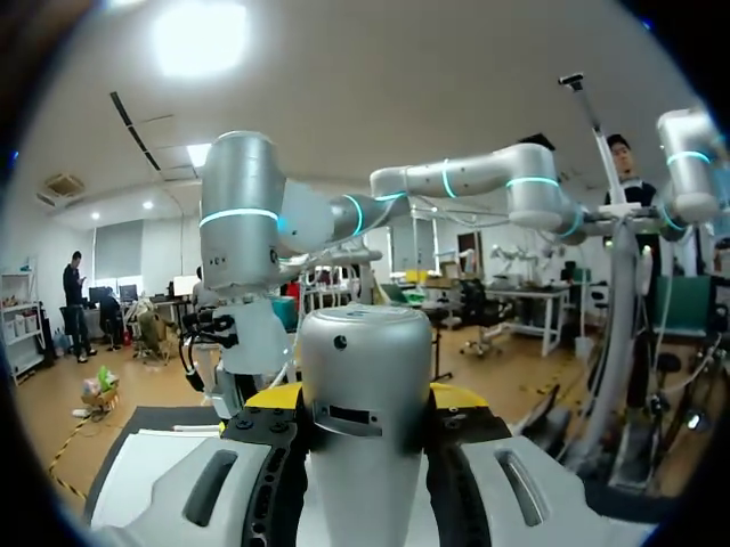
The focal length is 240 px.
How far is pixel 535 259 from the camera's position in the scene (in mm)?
2684

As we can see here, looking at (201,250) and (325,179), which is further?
(325,179)

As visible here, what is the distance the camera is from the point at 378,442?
70mm

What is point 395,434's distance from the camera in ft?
0.236

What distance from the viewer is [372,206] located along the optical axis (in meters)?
0.559

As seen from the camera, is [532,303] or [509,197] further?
[532,303]

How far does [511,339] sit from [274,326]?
3.487 m

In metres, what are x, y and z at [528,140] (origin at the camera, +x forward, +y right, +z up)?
(2.137, 1.959, 1.763)

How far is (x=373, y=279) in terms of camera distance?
2.181m

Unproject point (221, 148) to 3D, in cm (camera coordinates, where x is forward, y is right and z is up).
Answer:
(20.8, -17.2, 15.4)

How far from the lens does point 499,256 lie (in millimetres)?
3104

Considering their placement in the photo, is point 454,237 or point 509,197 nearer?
point 509,197

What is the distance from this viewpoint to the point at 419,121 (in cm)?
212.2

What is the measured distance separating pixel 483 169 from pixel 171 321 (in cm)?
398.6

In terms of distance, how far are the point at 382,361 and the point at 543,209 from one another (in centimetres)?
48.8

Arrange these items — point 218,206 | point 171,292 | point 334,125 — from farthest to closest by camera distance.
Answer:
point 171,292 → point 334,125 → point 218,206

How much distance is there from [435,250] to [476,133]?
2887 millimetres

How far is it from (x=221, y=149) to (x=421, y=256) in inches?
190.06

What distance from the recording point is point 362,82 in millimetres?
1517

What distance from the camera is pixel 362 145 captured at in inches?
105.43

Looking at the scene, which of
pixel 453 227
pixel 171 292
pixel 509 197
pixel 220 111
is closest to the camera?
pixel 509 197

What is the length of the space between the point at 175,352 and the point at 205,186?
12.841ft

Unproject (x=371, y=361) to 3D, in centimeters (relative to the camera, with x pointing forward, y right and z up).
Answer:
(7.1, 0.0, -2.4)
